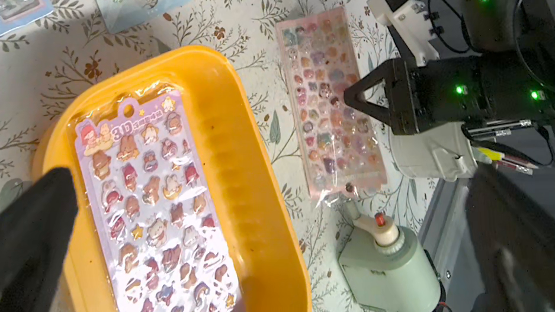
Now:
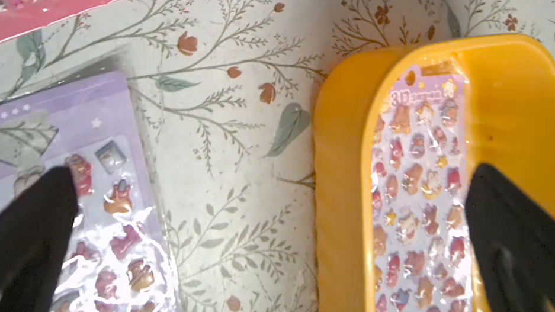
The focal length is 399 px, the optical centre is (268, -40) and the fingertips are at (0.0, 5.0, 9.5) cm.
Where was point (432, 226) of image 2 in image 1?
[181, 219]
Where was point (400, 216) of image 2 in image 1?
[147, 226]
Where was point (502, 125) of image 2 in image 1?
[216, 114]
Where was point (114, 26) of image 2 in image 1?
out of view
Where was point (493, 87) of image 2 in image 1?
[200, 89]
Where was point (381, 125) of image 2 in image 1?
[105, 160]
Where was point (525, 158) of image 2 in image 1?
[235, 133]
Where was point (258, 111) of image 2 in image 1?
out of view
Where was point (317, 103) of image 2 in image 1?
[33, 170]
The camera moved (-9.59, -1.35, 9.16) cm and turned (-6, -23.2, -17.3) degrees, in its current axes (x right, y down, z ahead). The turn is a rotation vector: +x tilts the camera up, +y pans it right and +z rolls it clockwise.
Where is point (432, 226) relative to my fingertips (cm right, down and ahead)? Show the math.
In image 1: (181, 219)
Lens distortion: small
Without the rotation = (181, 219) rotated by (6, 23.2, 17.3) degrees = (282, 145)
Disparity in x = 282 - 432 = -150 px
Pixels from centre = 282 - 268 = 14 px
Depth = (focal length * move right - pixels from centre * move ahead) / disparity = (399 * (-9.59) - 14 * 9.16) / (-150) = (-3826.41 - 128.24) / (-150) = -3954.65 / (-150) = 26.4 cm
Right of the camera ≈ 10.8 cm
Down from the camera ≈ 16.5 cm
Offset = (right, down, depth) - fingertips = (10.8, 16.5, 26.4) - (0.0, 5.0, 9.5) = (10.8, 11.5, 16.9) cm
Between the fingers? no
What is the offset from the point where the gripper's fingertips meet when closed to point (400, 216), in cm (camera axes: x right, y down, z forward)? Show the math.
In image 1: (147, 226)
Lens distortion: small
Without the rotation = (147, 226) rotated by (6, 23.2, 17.3) degrees = (253, 136)
Disparity in x = 253 - 400 = -147 px
Pixels from centre = 253 - 268 = -15 px
Depth = (focal length * move right - pixels from centre * move ahead) / disparity = (399 * (-9.59) - (-15) * 9.16) / (-147) = (-3826.41 - (-137.4)) / (-147) = -3689.01 / (-147) = 25.1 cm
Right of the camera ≈ 8.3 cm
Down from the camera ≈ 15.1 cm
Offset = (right, down, depth) - fingertips = (8.3, 15.1, 25.1) - (0.0, 5.0, 9.5) = (8.3, 10.1, 15.6) cm
Between the fingers? no
